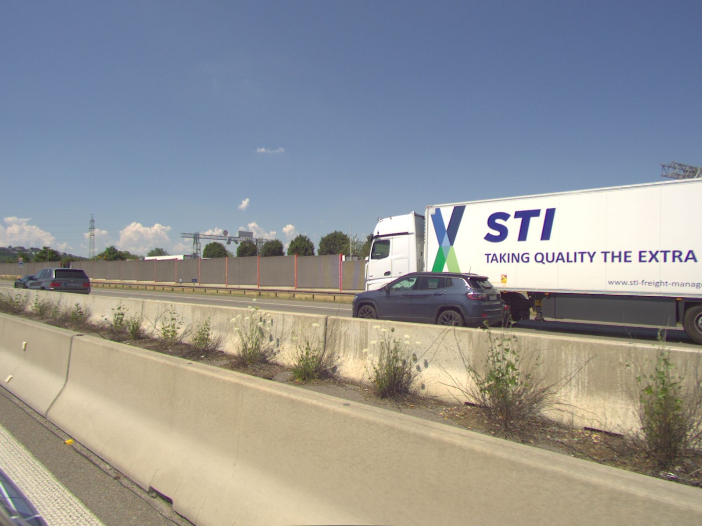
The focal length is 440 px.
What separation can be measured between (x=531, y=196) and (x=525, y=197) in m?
0.23

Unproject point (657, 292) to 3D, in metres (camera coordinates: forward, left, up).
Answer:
(11.25, -7.76, -0.73)

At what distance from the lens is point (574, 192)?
12.6 metres

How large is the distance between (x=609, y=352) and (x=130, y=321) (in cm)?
1076

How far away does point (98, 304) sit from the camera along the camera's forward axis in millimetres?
11802

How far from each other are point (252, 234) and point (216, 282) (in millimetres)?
13560

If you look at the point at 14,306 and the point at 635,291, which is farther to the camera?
the point at 14,306

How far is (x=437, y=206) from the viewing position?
15.2 m

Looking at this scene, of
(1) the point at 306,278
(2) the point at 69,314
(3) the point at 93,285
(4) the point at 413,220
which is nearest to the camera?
(2) the point at 69,314

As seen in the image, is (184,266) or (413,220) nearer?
(413,220)

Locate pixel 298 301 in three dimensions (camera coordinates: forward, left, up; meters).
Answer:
(30.30, 3.64, -2.58)

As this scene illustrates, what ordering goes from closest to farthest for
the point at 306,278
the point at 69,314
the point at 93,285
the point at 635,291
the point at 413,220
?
the point at 635,291, the point at 69,314, the point at 413,220, the point at 93,285, the point at 306,278

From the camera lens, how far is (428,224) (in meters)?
15.6

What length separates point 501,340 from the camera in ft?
34.6

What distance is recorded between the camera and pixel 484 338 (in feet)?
33.5

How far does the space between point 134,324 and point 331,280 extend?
30963mm

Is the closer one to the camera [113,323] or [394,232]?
[113,323]

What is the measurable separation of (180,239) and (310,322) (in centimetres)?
4693

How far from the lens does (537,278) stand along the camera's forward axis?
13.1m

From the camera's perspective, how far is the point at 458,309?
35.2ft

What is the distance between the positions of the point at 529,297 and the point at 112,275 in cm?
7585

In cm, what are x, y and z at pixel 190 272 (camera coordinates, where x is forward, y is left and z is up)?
(5635, 2085, -127)

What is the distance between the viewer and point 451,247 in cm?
1503
